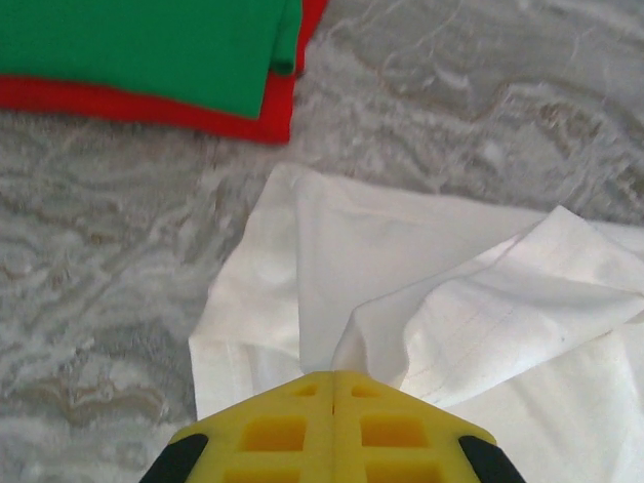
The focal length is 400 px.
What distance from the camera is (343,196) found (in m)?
0.28

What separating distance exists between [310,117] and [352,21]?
10.1 centimetres

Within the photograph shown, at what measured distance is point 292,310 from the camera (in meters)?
0.25

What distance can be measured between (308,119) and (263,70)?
0.180ft

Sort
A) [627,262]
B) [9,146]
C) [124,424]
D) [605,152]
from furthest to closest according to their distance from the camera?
[605,152] → [9,146] → [124,424] → [627,262]

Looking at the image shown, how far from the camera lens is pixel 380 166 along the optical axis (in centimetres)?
28.9

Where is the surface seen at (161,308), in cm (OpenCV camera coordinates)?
(-9.9, 4.1, 25.0)

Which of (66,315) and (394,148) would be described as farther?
(394,148)

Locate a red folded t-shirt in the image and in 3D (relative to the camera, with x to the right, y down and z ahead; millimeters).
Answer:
[230,118], at (-59, -79, 258)

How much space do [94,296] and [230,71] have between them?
16.3cm

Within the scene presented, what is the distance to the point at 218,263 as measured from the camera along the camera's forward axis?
261 millimetres

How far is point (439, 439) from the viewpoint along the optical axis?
0.203 feet

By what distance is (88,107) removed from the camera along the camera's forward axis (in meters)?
0.26

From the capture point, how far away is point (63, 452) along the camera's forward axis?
0.22m

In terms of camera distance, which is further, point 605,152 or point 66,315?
point 605,152

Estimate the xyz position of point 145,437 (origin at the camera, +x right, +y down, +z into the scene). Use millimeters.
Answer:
(-100, 111, 227)

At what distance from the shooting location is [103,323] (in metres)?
0.24

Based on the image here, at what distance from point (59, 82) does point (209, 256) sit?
5.55 inches
